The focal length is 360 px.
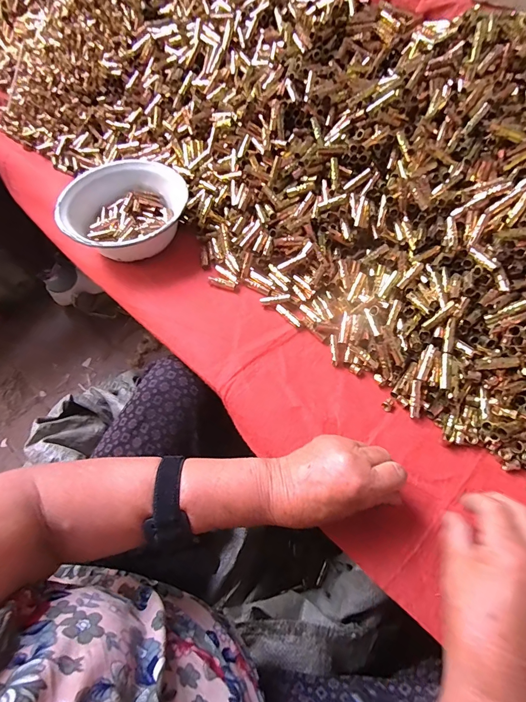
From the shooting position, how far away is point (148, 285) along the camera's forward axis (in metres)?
0.505

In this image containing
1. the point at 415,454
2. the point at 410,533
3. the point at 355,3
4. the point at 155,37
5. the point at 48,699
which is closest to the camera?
the point at 48,699

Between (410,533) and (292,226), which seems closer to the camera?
(410,533)

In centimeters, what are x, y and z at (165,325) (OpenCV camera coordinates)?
(-12.5, -3.3, 46.2)

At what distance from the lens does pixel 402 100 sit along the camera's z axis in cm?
46.9

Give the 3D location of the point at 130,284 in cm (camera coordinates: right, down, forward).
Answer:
(-18.5, -9.3, 50.5)

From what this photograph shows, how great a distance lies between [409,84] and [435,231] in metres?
0.205

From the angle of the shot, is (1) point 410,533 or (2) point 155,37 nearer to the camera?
(1) point 410,533

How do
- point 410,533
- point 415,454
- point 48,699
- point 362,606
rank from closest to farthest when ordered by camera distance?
point 48,699
point 410,533
point 415,454
point 362,606

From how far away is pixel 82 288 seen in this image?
101.2cm

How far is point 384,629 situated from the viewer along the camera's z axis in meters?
0.451

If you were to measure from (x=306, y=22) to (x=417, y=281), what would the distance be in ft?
1.414

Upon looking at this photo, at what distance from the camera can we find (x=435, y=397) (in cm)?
39.0

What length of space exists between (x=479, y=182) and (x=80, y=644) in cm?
58.0

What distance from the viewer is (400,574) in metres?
0.323

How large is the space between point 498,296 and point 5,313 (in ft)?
3.882

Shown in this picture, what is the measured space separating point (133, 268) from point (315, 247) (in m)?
0.260

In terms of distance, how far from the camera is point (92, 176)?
528 mm

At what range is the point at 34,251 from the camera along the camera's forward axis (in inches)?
41.37

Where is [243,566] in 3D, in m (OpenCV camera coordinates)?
(-0.026, 0.286, 0.481)

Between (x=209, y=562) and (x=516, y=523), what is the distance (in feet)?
1.185

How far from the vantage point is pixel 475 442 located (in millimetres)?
371

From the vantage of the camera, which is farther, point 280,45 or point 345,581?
point 280,45
